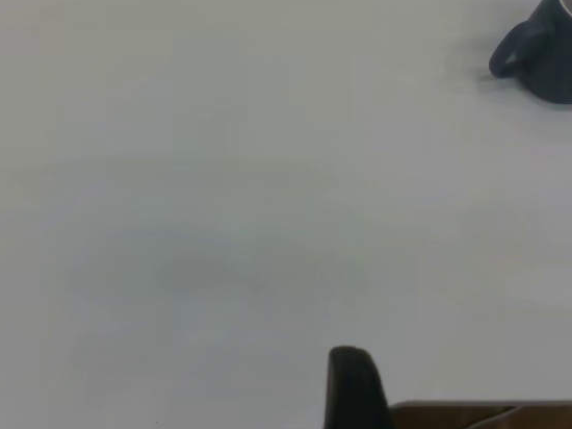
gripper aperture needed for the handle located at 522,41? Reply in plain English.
The width of the handle located at 522,41 is 2.9 centimetres.
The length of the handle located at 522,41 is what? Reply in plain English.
The object referred to as the handle located at 522,41 is roughly 5.6 centimetres long.
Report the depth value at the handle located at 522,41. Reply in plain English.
Seen from the camera, the handle located at 522,41 lies at a depth of 54.1 centimetres.
